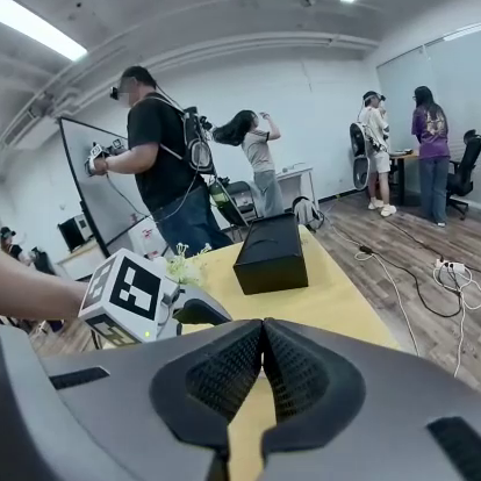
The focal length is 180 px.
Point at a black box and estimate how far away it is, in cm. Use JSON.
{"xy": [271, 264], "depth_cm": 34.4}
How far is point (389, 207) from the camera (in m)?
2.298
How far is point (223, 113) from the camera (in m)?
2.653
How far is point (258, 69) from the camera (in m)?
2.486
